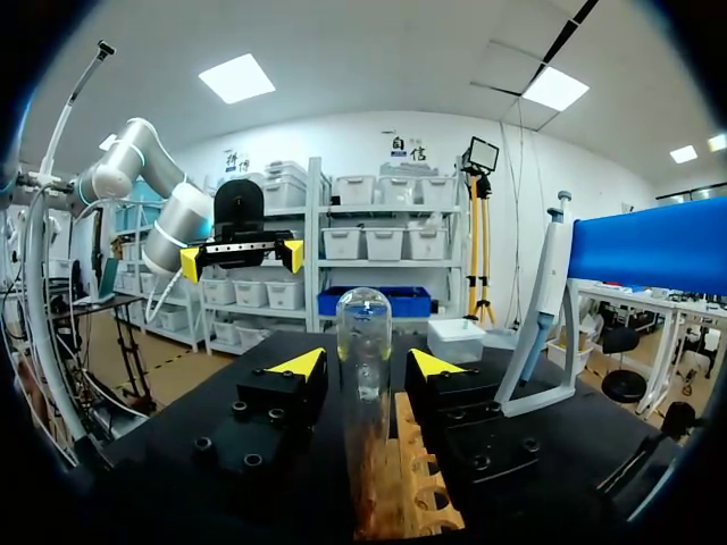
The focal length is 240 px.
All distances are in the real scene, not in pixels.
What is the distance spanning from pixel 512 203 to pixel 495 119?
1066mm

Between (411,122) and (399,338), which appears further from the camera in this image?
(411,122)

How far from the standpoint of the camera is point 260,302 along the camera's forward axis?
191.9 cm

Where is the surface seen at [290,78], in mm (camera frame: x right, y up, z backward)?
(-731, 1742, -1649)

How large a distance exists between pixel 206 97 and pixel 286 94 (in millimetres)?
909

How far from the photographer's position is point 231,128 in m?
2.351

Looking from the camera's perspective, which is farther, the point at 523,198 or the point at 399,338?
the point at 523,198

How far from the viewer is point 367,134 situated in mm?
2304

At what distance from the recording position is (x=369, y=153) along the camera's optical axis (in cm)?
230.5

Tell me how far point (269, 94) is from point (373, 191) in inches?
61.93

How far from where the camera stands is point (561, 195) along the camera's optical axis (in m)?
0.204

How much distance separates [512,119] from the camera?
81.98 inches

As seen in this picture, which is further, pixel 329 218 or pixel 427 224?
pixel 329 218

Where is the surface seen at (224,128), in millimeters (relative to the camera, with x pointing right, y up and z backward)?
(-1852, 1754, -2301)

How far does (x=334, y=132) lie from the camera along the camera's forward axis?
2327 millimetres

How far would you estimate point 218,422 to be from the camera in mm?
231

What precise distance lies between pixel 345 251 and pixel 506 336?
1404 mm

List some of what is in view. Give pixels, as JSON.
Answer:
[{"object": "test tube", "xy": [364, 328]}]
